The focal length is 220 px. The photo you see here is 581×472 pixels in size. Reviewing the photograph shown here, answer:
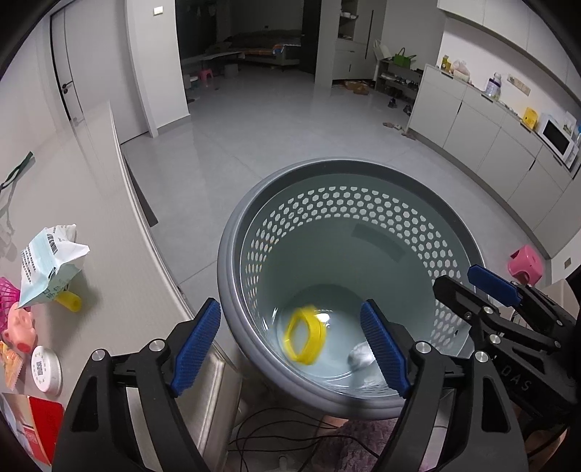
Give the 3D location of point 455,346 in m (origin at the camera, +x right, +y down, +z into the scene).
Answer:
(0.150, 0.094, 0.145)

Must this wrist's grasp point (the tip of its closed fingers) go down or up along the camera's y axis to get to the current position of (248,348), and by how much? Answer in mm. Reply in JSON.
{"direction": "down", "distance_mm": 29}

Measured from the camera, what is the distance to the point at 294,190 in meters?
0.245

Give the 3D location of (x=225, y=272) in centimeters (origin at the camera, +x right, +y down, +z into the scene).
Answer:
(-4.6, 2.1, 15.3)

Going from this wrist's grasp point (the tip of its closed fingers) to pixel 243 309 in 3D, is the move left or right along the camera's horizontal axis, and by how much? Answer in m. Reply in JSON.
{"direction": "left", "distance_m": 0.030}

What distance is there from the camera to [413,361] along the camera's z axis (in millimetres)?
68

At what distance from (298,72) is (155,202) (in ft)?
12.176

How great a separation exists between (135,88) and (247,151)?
147.5 cm

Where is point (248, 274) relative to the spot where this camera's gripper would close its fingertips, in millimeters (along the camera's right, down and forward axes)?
(-39, -5, 74)

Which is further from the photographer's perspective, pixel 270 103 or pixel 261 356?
pixel 270 103

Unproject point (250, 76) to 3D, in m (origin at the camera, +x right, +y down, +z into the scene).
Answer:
(-0.692, -2.910, 3.039)

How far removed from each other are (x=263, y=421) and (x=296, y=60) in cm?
485.4

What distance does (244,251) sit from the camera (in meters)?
0.192

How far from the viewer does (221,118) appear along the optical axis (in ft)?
6.182

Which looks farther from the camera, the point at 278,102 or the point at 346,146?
the point at 278,102

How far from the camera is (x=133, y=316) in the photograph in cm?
10.9

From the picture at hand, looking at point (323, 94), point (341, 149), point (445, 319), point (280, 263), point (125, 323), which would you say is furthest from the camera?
point (323, 94)

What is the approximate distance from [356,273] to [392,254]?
0.250ft

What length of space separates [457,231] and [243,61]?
5.318 metres

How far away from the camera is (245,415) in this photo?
599 millimetres

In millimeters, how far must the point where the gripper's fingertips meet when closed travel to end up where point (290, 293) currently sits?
233

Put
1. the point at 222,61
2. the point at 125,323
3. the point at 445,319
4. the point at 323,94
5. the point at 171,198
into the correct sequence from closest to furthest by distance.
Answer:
1. the point at 125,323
2. the point at 445,319
3. the point at 171,198
4. the point at 323,94
5. the point at 222,61

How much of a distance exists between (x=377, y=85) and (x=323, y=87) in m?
1.054

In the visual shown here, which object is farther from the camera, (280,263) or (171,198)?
(171,198)

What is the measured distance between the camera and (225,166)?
140.6 cm

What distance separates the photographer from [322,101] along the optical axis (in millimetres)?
2243

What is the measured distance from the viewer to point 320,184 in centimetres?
25.9
